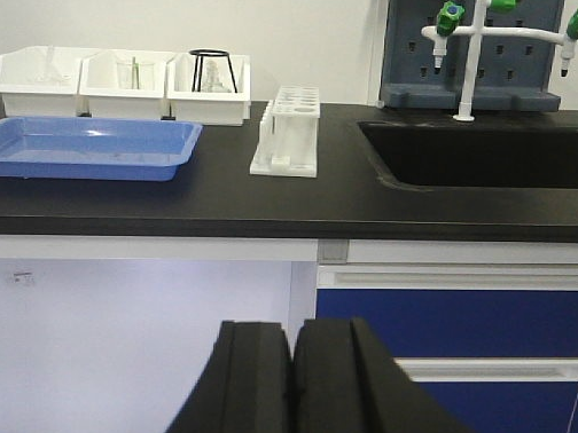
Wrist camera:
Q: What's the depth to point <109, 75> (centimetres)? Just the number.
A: 121.3
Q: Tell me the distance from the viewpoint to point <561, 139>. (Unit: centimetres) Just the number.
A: 120.6
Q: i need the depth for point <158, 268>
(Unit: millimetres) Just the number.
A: 1116
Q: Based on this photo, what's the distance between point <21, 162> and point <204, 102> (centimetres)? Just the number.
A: 41.3
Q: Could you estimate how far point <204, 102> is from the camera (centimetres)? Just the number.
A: 108.4
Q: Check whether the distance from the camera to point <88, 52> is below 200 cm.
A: Yes
